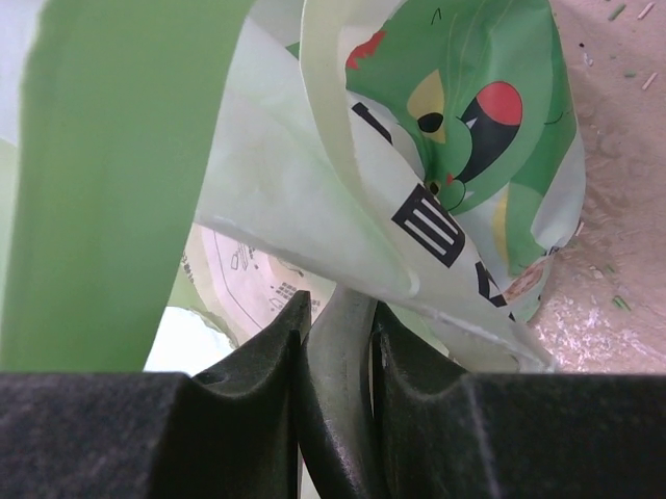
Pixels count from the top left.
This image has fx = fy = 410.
**I'd like the distance from the camera to point 530,148.**
around 5.2 inches

**Point 587,141 is how far from the camera?**
around 7.5 inches

**Give me the depth of point 405,51.**
around 5.9 inches

**Give the depth of point 372,165 relative to the camera.**
around 4.8 inches

**Less than 1.4 inches between the lens and point 302,403? (Y/N)**
N

**which is deeper point 566,263 or point 316,187**
point 566,263

